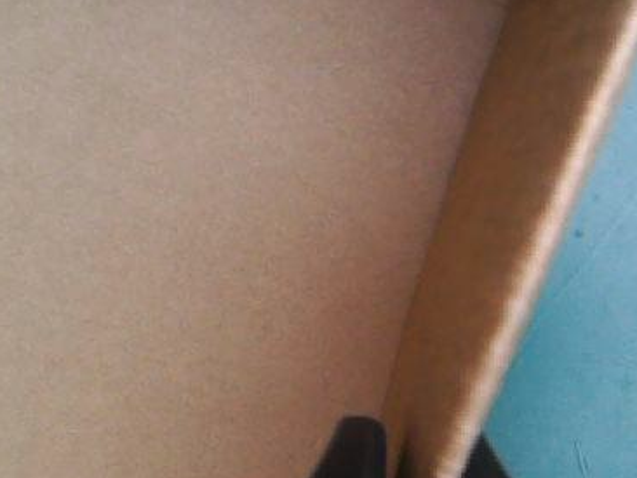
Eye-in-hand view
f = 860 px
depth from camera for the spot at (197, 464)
From where the picture was taken, the spot at (197, 464) is about 8.4 in away.
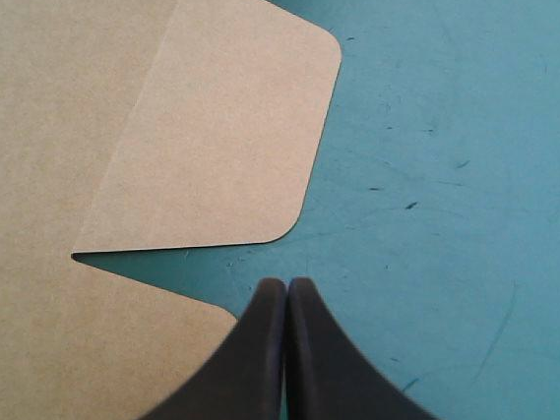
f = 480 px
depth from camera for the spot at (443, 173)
From where the picture was taken, the spot at (443, 173) is about 9.1 in away.
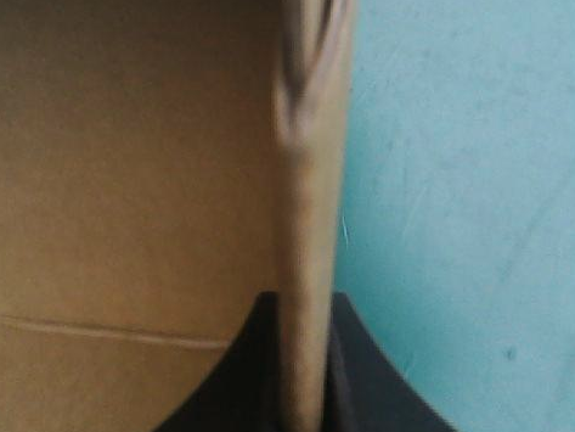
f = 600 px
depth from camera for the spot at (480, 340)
From where the picture was taken, the spot at (480, 340) is about 8.8 in away.
